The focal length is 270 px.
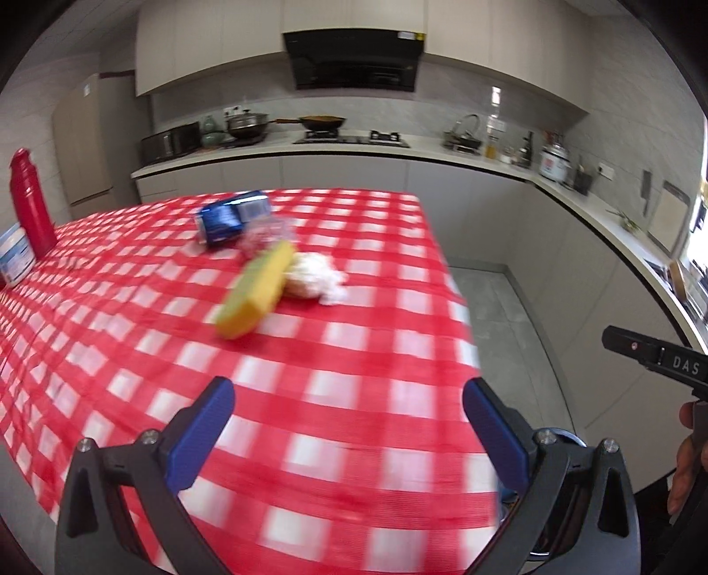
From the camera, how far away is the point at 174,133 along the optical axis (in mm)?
1477

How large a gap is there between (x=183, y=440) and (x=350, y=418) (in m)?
0.136

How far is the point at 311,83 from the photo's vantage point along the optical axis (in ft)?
4.894

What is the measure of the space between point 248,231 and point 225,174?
1.632m

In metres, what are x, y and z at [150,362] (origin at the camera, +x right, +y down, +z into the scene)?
(-0.189, 0.058, 0.208)

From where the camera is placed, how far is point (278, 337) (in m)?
0.240

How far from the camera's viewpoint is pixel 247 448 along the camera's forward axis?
0.524ft

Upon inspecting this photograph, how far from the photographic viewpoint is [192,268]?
12.86 inches

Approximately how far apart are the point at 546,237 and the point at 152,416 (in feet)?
5.953

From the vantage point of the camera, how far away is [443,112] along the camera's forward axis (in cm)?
160.0

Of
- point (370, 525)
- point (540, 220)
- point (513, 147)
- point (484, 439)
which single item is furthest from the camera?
point (513, 147)

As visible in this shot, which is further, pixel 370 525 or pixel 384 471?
pixel 384 471

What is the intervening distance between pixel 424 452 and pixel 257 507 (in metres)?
0.118

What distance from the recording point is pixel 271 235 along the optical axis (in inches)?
11.54

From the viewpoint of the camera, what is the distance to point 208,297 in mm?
281

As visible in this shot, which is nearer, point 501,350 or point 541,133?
point 501,350

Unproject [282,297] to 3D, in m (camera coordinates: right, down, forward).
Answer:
(-0.067, -0.004, 0.282)

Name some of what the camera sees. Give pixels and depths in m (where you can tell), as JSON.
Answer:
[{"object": "blue packet", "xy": [232, 217], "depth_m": 0.347}, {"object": "red-checked table", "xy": [354, 354], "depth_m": 0.226}, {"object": "white tub", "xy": [16, 254]}, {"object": "clear wrapper", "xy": [266, 232]}, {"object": "red bottle", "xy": [29, 208]}, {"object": "crumpled white tissue", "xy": [317, 277], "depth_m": 0.264}]
